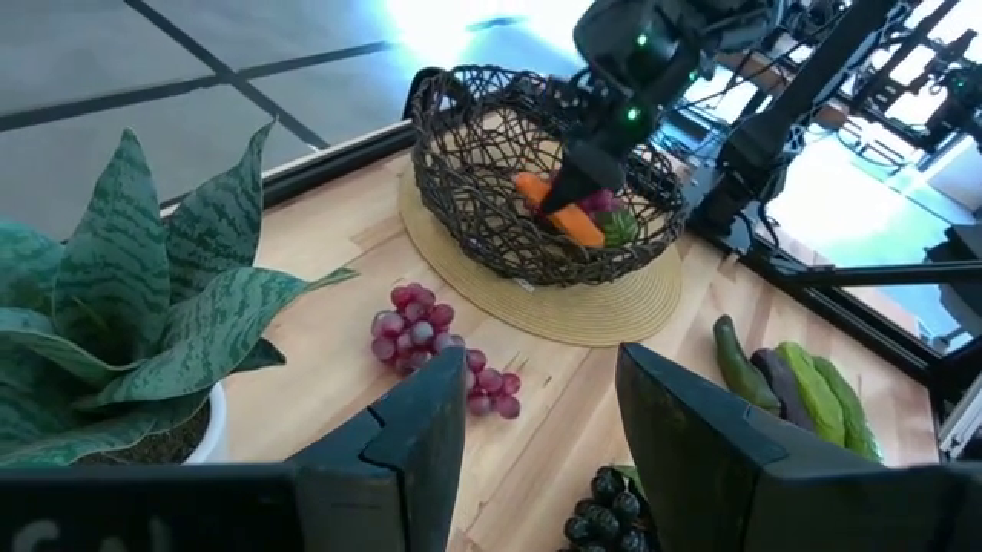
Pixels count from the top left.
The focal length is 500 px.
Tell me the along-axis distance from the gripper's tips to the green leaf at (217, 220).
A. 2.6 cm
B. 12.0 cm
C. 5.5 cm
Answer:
B
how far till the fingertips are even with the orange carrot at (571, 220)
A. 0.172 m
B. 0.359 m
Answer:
B
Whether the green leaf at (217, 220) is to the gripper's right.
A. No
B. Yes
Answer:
A
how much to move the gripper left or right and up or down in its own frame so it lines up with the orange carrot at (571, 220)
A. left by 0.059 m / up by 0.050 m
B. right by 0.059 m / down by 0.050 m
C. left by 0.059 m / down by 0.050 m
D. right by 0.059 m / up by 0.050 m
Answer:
B
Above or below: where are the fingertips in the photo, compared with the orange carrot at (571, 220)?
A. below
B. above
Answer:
A
